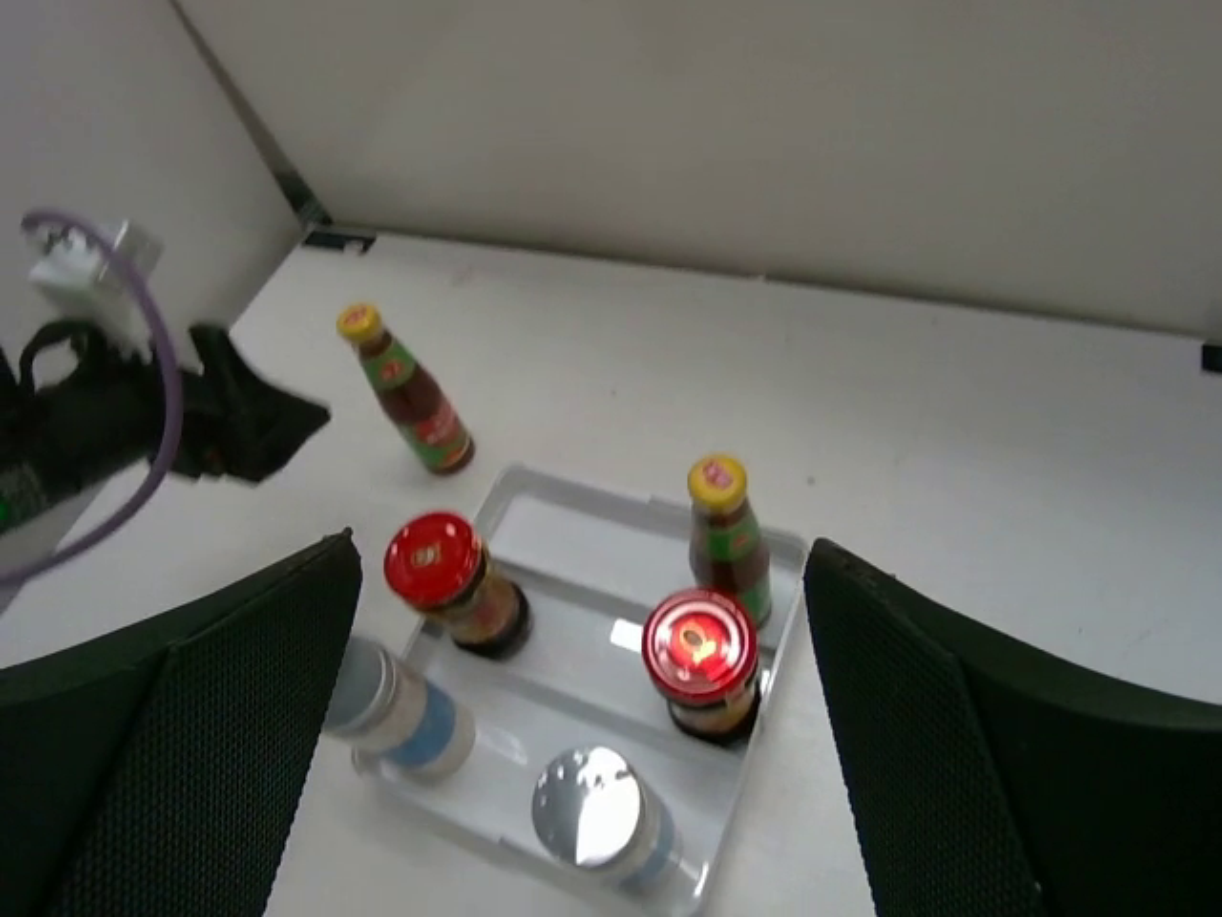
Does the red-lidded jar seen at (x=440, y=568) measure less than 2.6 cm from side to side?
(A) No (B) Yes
(A) No
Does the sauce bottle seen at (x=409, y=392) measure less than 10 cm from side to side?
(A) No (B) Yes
(B) Yes
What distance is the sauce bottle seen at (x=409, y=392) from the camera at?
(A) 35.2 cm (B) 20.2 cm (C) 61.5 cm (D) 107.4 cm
(C) 61.5 cm
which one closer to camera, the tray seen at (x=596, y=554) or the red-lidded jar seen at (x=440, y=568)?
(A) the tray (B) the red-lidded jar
(B) the red-lidded jar
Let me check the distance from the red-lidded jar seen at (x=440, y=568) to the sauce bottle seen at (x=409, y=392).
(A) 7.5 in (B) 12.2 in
(A) 7.5 in
